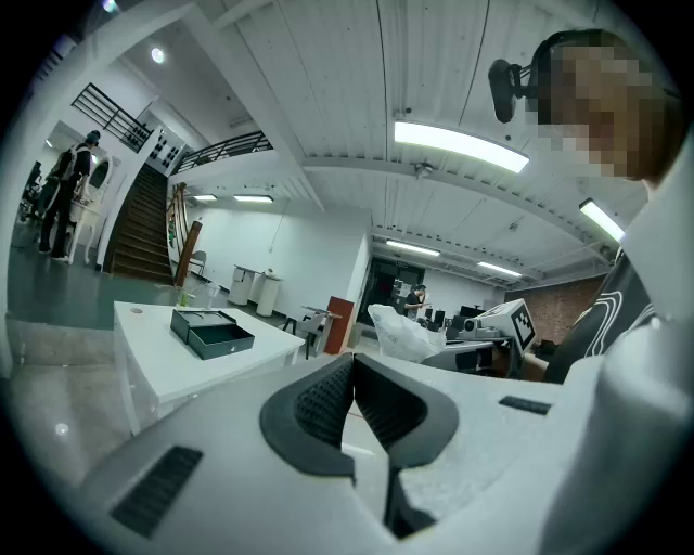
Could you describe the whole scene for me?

This is a fisheye view of a large indoor space with white walls, a white beamed ceiling and bright strip lights. A white table with a dark green open container stands in front of the gripper, and a dark staircase rises on the left. A few people are around the room, including one close to the camera whose face is pixelated.

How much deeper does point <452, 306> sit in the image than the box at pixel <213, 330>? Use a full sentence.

The camera's distance to point <452, 306> is greater than its distance to the box at pixel <213, 330> by 3.76 m.

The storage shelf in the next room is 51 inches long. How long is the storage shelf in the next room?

The storage shelf in the next room is 51 inches long.

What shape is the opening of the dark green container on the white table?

Roughly rectangular.

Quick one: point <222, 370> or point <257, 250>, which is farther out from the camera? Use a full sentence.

Of point <257, 250> and point <222, 370>, the camera is farther from point <257, 250>.

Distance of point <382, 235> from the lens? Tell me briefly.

From the lens, point <382, 235> is about 3.86 m away.

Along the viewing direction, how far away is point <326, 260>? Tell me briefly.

The image puts point <326, 260> at a depth of 3.16 m.

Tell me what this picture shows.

It shows a wide fisheye view over a gripper's dark jaws into a bright, open workspace with a white table, a staircase and a few people.

